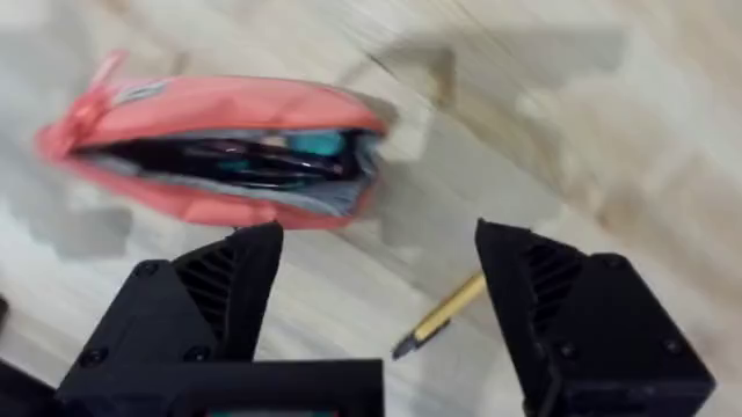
What's the range from the camera to the bag (inches)? -> 12.0
Please, the length of the bag (inches)? -> 7.9
